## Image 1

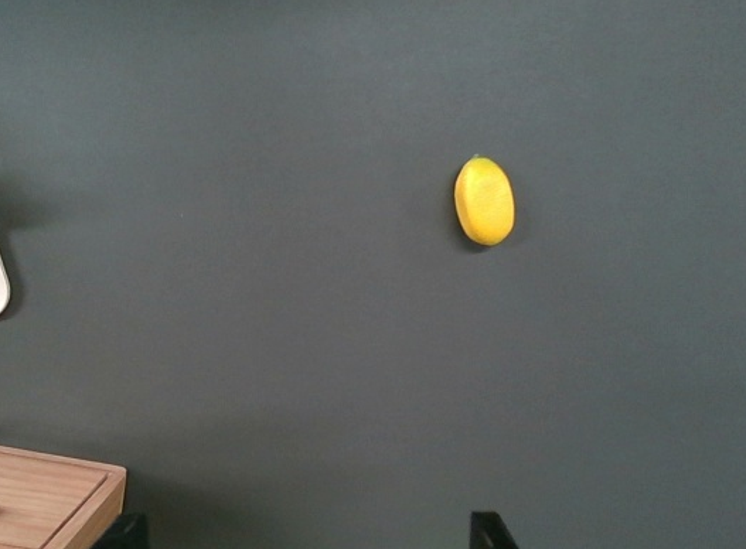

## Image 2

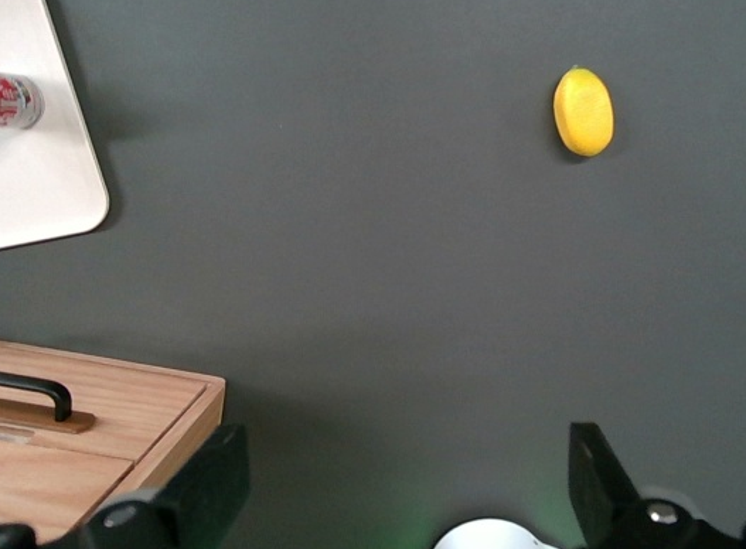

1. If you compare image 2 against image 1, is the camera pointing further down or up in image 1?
up
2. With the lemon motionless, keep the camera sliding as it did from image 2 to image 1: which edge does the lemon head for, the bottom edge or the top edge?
the bottom edge
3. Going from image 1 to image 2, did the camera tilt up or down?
down
